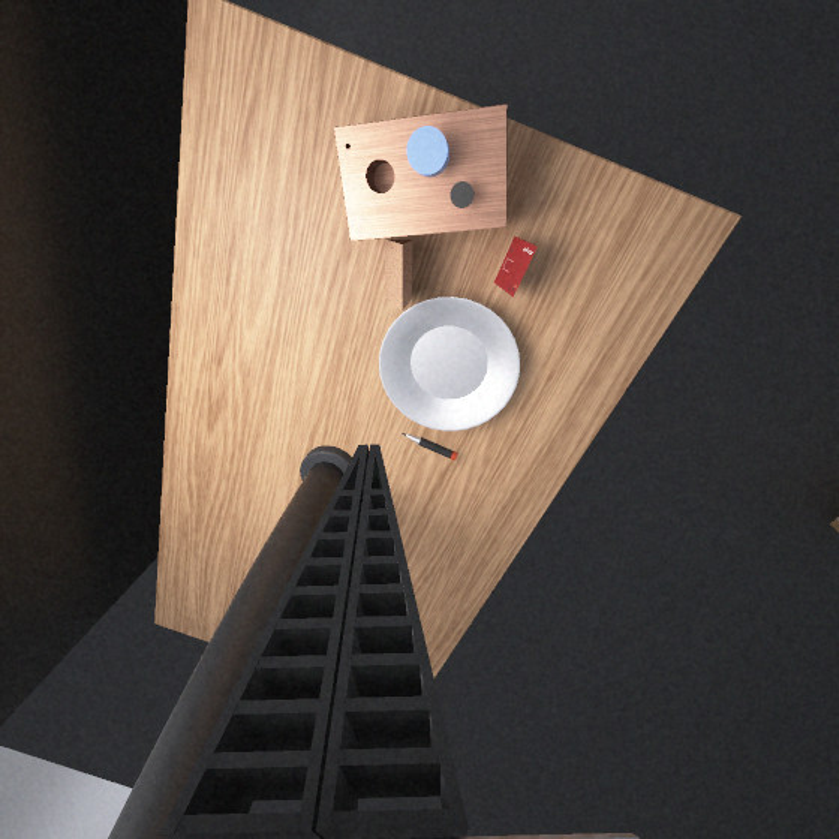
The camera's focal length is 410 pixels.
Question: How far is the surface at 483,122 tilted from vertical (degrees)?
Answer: 90°.

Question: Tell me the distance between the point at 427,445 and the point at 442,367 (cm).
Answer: 11.9 centimeters.

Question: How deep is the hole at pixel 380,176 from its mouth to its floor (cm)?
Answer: 3.5 centimeters.

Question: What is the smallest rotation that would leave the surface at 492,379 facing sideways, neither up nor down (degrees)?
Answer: 66°.

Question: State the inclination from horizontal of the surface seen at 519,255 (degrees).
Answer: 67°.

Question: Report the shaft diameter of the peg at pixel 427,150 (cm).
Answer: 3.6 centimeters.

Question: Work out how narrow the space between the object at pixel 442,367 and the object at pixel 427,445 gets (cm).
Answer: 3.2 centimeters.

